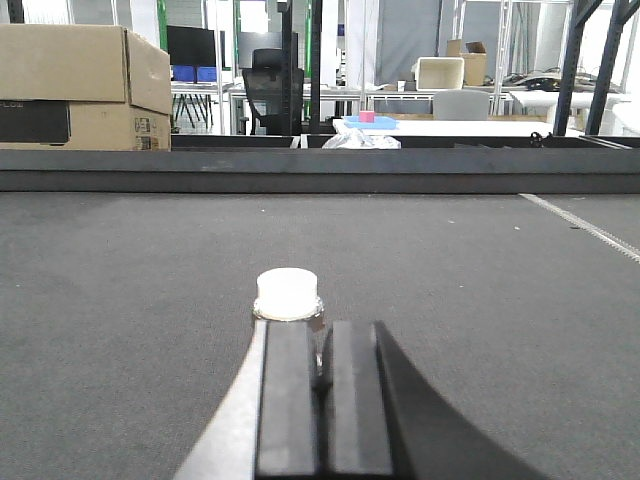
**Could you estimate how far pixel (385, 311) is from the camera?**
50.6 centimetres

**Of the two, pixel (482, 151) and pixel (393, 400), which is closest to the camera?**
pixel (393, 400)

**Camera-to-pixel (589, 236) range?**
73.0 centimetres

